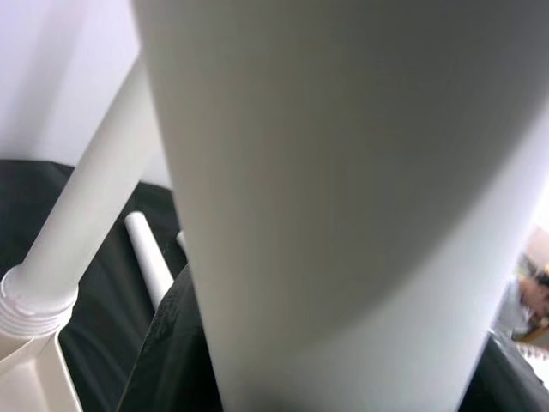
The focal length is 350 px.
Of the spot at (x=328, y=35) and the spot at (x=521, y=364), which sits deeper in the scene?
Answer: spot at (x=521, y=364)
Does the spot at (x=218, y=21) fall at a range of less than 7 cm from the camera? Reply YES or NO.
Answer: YES
Tell which is farther away: the spot at (x=191, y=321) or the spot at (x=359, y=28).
Answer: spot at (x=191, y=321)
